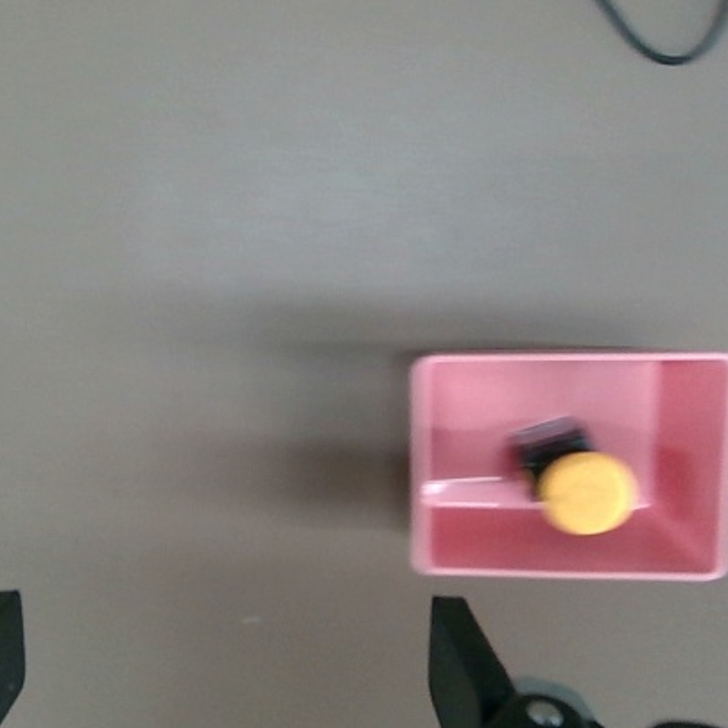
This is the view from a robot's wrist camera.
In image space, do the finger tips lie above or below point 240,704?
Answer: Above
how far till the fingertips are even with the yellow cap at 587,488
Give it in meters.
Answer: Approximately 0.146 m
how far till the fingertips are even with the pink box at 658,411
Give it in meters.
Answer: Approximately 0.218 m
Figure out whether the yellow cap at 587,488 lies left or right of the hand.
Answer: Right
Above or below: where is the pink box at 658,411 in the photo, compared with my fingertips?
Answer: Above
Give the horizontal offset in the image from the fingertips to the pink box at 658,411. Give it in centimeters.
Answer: 22.3 cm to the right
